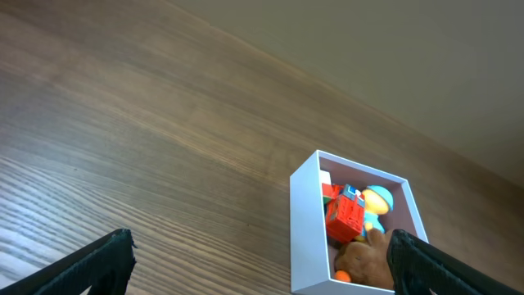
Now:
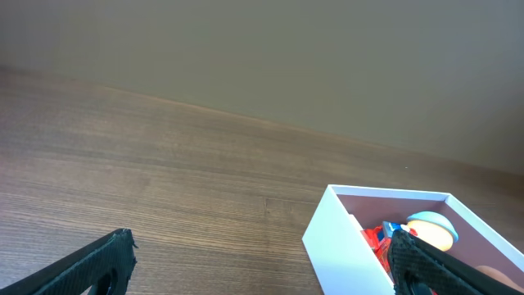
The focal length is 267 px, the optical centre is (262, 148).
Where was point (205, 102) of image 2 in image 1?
[252, 39]
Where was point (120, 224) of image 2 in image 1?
[175, 133]
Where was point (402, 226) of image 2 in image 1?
[356, 191]
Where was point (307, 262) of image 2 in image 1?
[287, 192]
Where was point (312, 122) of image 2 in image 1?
[338, 82]
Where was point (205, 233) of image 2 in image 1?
[226, 154]
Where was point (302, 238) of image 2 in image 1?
[290, 176]
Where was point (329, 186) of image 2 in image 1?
[317, 150]
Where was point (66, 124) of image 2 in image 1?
[140, 39]
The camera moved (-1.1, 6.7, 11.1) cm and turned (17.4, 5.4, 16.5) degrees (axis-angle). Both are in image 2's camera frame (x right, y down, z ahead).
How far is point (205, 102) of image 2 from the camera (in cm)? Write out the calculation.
Match in image 1: (252, 39)
Lens distortion: small
With the camera's turn undone = (252, 39) rotated by (-17.4, -5.4, -16.5) degrees = (211, 134)
Shift in y = 134 - 102 = 32 px
Pixels from centre = 134 - 148 = -14 px
Depth = (focal length * move down - pixels from centre * move ahead) / shift = (267 * 6.7 - (-14) * 11.1) / 32 = (1788.9 - (-155.4)) / 32 = 1944.3 / 32 = 60.8 cm
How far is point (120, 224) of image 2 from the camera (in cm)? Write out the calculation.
Match in image 1: (175, 133)
Lens distortion: small
With the camera's turn undone = (175, 133) rotated by (-17.4, -5.4, -16.5) degrees = (153, 247)
Shift in x = 153 - 120 = 33 px
Pixels from centre = 153 - 262 = -109 px
Depth = (focal length * move right - pixels from centre * move ahead) / shift = (267 * (-1.1) - (-109) * 11.1) / 33 = (-293.7 - (-1209.9)) / 33 = 916.2 / 33 = 27.8 cm
